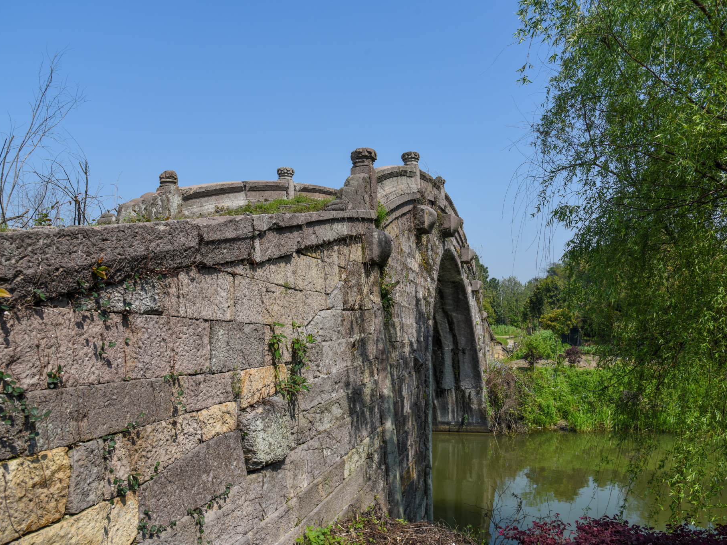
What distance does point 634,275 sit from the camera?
14.9 feet

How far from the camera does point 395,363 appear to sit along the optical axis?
19.6ft

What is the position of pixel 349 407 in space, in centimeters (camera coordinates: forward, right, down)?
(436, -12, 117)

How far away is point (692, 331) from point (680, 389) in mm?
658

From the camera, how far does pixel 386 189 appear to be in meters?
6.42

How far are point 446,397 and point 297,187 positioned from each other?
9.26m

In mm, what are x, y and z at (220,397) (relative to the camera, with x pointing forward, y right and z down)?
(2843, -802, 707)

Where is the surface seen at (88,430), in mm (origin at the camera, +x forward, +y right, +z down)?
(2024, -1097, 631)

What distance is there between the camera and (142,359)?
232 cm

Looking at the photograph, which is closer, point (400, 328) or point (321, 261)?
point (321, 261)

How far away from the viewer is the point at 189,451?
102 inches

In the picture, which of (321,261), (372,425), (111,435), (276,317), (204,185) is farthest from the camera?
(204,185)

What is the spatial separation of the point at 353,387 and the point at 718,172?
3.32m

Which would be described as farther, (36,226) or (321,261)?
(321,261)

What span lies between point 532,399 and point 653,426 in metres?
12.1

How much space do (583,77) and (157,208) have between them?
4.57 m

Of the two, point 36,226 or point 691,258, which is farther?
point 691,258

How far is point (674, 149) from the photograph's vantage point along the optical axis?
373 cm

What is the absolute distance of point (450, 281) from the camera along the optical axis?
12.8 m

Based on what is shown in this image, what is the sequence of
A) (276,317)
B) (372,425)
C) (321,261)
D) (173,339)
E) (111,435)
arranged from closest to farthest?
(111,435) < (173,339) < (276,317) < (321,261) < (372,425)

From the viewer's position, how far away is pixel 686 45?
3.85 metres

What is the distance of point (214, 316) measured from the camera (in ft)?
9.20

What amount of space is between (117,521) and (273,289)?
5.27 ft
